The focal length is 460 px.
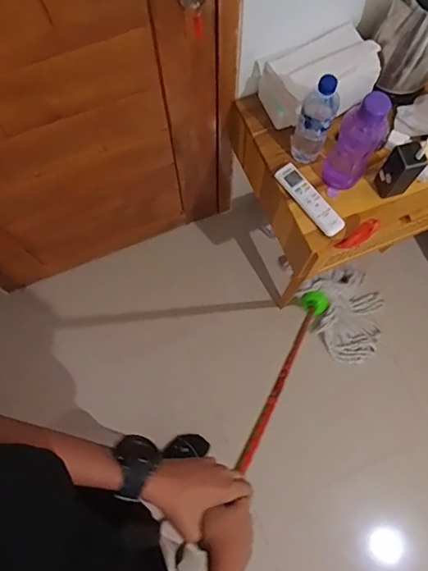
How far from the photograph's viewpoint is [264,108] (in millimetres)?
1032

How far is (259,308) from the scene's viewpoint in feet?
5.04

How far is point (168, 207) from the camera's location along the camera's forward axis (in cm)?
145.8

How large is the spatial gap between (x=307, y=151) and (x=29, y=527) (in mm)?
880

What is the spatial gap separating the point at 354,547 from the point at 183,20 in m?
2.30

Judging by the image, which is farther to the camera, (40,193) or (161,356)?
(161,356)

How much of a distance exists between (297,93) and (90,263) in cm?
88.2

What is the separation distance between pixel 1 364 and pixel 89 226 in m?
0.54

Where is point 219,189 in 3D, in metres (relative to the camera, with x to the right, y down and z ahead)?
(0.017, -0.310, 1.470)

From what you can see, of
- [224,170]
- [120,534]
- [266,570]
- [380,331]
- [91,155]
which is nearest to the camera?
[120,534]

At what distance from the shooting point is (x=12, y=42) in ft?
2.35

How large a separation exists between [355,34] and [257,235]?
0.71 m

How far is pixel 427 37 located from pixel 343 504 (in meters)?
2.01

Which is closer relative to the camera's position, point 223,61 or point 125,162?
point 223,61

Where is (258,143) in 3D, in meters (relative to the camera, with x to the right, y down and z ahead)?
(0.100, -0.317, 1.024)

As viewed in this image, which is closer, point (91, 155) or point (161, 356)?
point (91, 155)

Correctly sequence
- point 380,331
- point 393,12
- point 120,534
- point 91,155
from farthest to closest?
1. point 380,331
2. point 91,155
3. point 393,12
4. point 120,534

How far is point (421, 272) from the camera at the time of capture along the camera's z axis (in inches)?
58.91

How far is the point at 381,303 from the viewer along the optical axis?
1529 millimetres

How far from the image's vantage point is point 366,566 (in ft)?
7.07

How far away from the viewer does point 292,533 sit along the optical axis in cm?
223.9

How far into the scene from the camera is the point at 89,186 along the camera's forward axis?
116.6 centimetres

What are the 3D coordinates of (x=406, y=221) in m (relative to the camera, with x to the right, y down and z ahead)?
(0.419, -0.140, 0.997)
